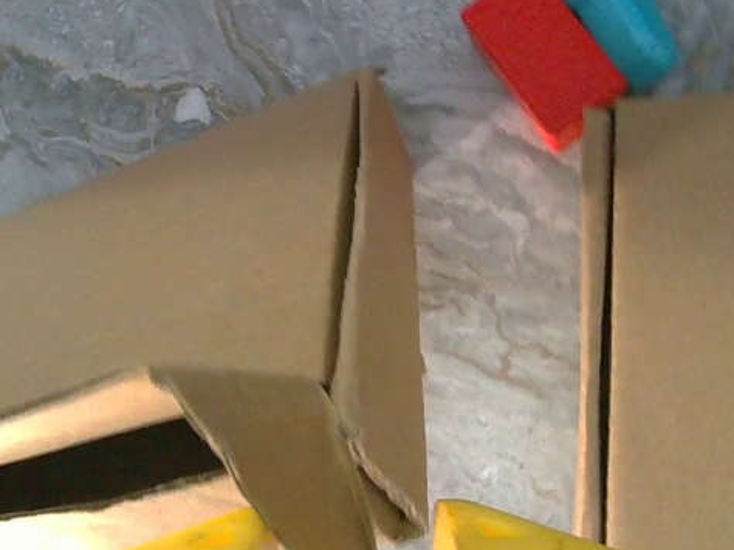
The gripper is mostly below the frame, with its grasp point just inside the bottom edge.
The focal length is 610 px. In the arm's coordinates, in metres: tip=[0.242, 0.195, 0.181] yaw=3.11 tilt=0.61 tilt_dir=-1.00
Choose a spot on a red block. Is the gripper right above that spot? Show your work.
Red block: at (541, 48)
Spot straight below the gripper: (501, 406)
Offset right in the image ≈ 0.023 m
Offset up in the image ≈ 0.130 m
Image right, in the arm's axes = (cos(yaw), sin(yaw)) = (cos(3.11), sin(3.11)) = (-1.000, 0.032)
Image up, in the arm's axes = (-sin(yaw), cos(yaw)) = (-0.032, -1.000)
Move = offset right × image right + offset up × image up = 0.023 × (-1.000, 0.032) + 0.130 × (-0.032, -1.000) = (-0.027, -0.129) m
New position = tip + move = (0.242, 0.195) + (-0.027, -0.129) = (0.215, 0.066) m
Length of the move = √((-0.027)² + (-0.129)²) = 0.132 m
Lined up (within 0.02 m)? 0.132 ≥ 0.02, so no
